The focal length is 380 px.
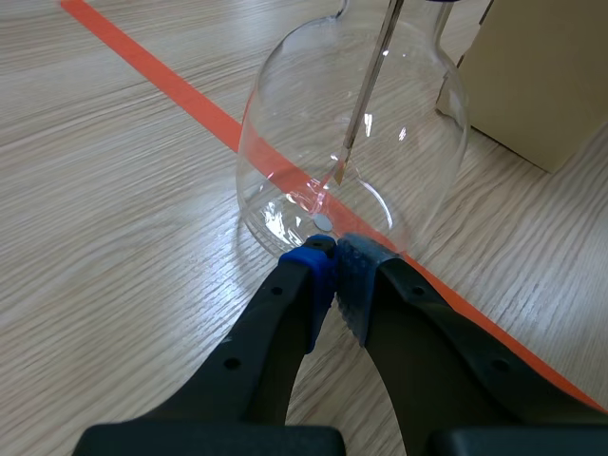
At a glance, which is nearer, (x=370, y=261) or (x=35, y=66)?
(x=370, y=261)

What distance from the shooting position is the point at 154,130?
221mm

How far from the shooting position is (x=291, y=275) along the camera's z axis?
0.101 m

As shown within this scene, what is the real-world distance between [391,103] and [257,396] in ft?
0.341

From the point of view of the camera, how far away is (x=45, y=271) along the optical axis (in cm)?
15.7

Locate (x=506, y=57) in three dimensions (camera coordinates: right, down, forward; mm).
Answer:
(130, -116, 240)

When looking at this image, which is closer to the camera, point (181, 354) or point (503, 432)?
point (503, 432)

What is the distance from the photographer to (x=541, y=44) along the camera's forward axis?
224 millimetres

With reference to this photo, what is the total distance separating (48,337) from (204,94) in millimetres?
176

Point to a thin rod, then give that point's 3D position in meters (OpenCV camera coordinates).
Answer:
(364, 104), at (0.019, -0.045, 0.127)

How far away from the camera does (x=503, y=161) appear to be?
26.0 centimetres

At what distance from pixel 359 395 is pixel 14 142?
0.218 metres

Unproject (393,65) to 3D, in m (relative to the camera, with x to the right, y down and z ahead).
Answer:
(0.028, -0.055, 0.120)

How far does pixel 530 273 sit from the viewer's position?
0.659 feet

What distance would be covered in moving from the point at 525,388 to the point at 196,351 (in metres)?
0.119

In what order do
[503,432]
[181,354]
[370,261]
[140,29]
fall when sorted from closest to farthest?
[503,432] → [370,261] → [181,354] → [140,29]

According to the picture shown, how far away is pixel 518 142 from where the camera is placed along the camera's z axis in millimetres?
263

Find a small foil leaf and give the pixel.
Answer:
(339, 171)

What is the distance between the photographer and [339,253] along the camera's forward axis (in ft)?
0.410
